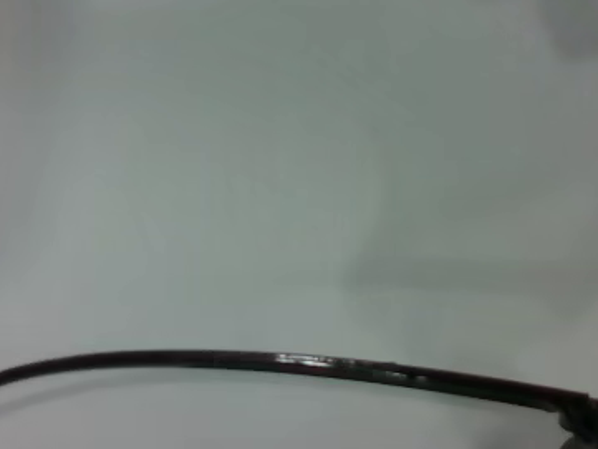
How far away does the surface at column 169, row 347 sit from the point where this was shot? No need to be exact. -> 21 centimeters
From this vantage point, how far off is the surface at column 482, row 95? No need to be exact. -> 23 centimeters
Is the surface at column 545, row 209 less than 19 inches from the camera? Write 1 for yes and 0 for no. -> 1
